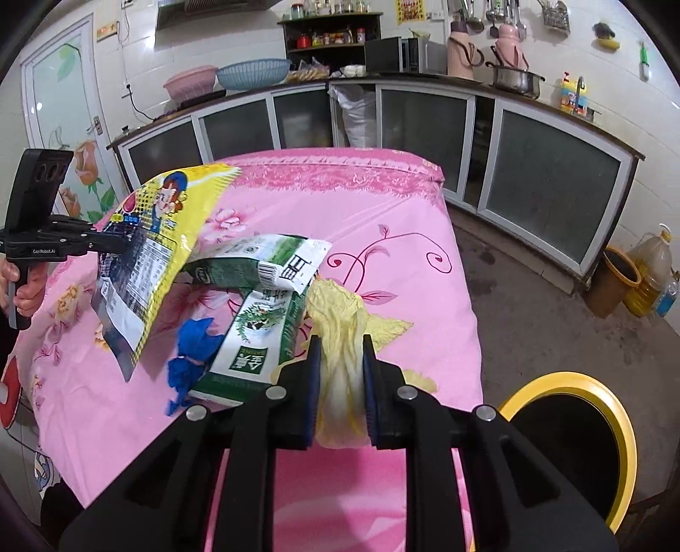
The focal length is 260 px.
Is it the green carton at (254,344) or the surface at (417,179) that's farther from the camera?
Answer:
the surface at (417,179)
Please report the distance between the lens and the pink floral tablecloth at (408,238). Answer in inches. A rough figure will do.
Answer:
approx. 12in
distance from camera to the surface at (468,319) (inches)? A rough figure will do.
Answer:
approx. 10in
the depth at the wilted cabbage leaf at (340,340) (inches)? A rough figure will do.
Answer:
approx. 5in
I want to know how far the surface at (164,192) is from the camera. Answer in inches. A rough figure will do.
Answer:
approx. 7in
